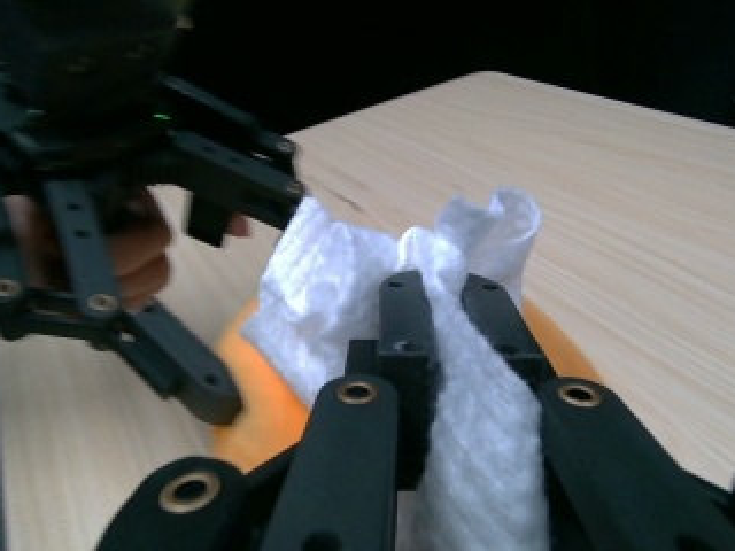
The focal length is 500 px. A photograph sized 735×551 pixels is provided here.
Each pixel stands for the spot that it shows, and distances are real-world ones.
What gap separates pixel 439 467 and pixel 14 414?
29.0 centimetres

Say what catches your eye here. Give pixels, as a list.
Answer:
- white wipe (361, 285)

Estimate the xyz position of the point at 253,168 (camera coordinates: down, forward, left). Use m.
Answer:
(-0.039, 0.185, 0.041)

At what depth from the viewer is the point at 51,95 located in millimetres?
156

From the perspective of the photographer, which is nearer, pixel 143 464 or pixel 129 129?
pixel 129 129

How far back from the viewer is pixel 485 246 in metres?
0.125

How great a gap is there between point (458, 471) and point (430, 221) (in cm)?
32.3

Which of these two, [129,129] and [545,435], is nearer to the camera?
[545,435]

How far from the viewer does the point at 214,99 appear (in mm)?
198

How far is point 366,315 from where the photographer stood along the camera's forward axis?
0.097 m

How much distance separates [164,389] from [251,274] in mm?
217

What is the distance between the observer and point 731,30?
4.351ft

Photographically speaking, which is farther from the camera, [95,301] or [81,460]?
[81,460]

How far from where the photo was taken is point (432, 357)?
0.243 feet

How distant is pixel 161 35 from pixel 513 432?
0.164 metres

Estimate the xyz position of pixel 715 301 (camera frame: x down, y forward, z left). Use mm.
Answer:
(15, 274, -198)

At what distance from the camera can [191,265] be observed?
0.370 m

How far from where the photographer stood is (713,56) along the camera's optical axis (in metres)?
1.375
